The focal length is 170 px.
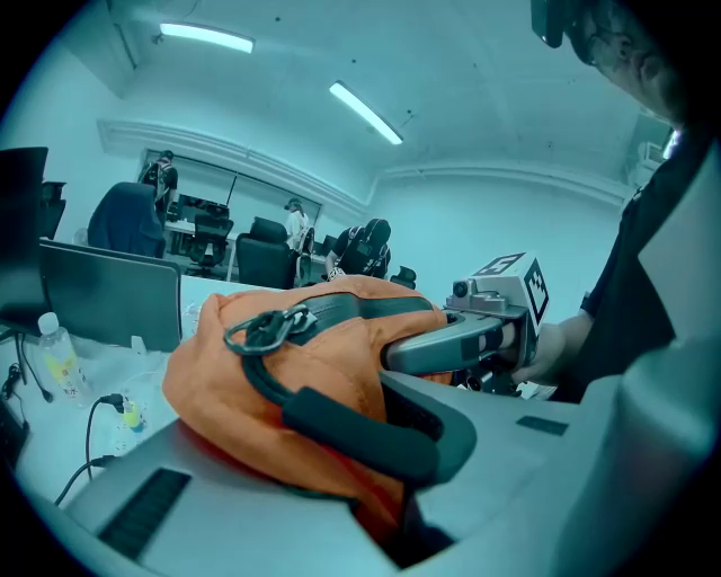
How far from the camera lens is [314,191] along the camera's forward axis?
2894mm

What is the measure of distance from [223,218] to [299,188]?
59.88 inches

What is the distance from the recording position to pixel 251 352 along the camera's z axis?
8.0 cm

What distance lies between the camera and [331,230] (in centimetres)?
344.1

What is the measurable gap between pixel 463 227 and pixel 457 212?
25.0cm

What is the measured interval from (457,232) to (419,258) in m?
0.66

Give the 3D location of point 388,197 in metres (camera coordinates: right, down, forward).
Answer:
(0.531, -1.700, 2.964)

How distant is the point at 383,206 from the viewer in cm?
301.3

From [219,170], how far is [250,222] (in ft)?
3.61

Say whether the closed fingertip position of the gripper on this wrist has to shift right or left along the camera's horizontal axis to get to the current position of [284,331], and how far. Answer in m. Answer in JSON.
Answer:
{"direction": "left", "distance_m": 0.050}

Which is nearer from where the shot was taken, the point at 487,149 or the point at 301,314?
the point at 301,314

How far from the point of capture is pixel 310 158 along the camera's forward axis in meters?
2.37

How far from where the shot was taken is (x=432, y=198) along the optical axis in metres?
2.40

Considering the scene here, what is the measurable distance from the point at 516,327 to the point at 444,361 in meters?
0.07

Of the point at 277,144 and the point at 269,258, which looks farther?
the point at 277,144

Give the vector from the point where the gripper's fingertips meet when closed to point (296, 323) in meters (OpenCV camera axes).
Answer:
(-0.045, -0.032, -0.015)

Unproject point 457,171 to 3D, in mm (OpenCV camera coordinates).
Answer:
(1467, -1740, 2051)

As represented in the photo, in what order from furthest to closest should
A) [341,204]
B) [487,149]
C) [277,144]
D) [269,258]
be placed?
1. [341,204]
2. [277,144]
3. [487,149]
4. [269,258]

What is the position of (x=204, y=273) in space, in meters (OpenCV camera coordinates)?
(-2.318, -0.219, 2.018)

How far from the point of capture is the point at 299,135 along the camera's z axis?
2.13m

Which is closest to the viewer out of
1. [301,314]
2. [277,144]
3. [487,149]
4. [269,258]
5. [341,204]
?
[301,314]

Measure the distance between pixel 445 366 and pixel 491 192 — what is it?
279.9 centimetres

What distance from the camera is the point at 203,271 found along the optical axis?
6.544ft

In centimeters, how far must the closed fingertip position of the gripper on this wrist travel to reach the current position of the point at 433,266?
244.2

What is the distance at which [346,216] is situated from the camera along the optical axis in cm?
349.5

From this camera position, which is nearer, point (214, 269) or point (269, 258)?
point (269, 258)
